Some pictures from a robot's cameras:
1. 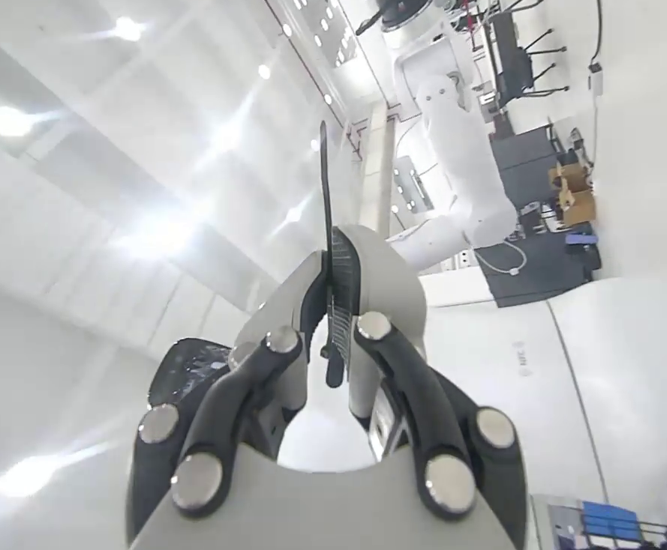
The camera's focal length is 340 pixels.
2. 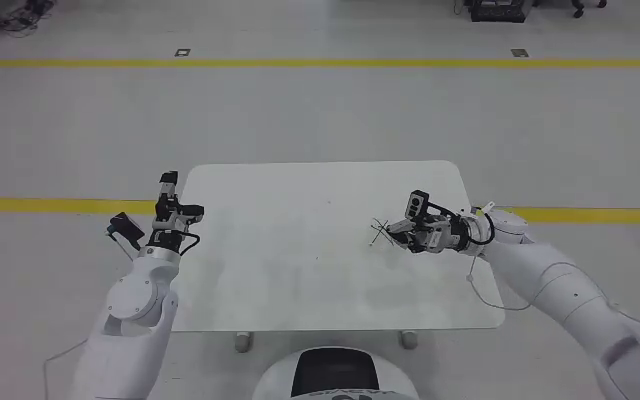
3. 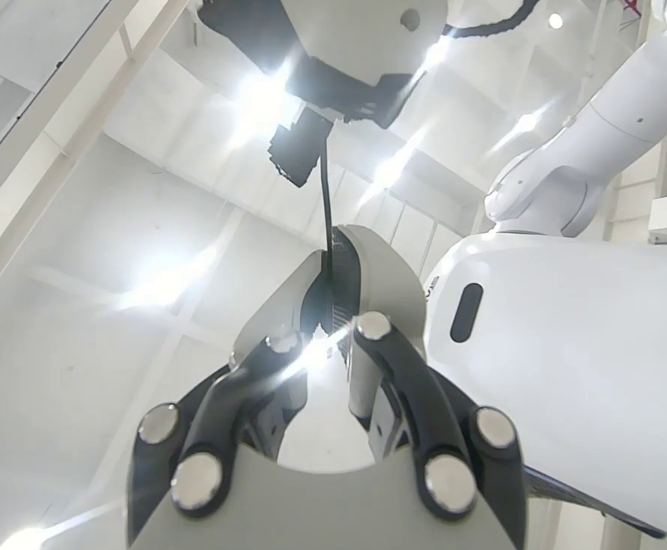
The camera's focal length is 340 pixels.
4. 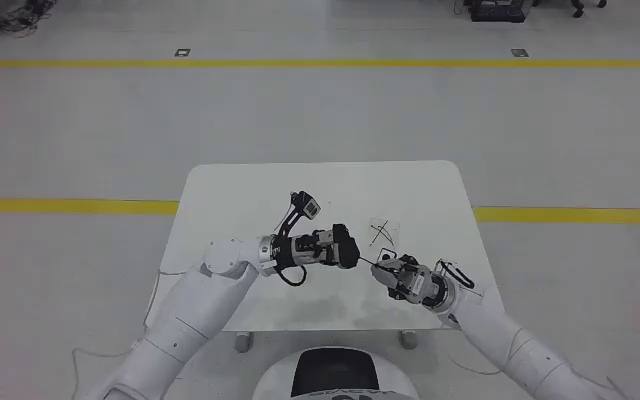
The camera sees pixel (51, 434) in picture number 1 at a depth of 4.0 m.
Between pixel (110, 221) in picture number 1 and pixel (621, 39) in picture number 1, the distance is 5.7 m.
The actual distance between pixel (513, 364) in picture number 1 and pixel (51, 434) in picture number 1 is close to 5.3 m.
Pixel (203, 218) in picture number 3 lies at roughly 5.1 m from the camera.
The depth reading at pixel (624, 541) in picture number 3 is 4.3 m.
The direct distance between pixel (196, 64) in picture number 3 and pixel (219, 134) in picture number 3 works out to 1.1 m.
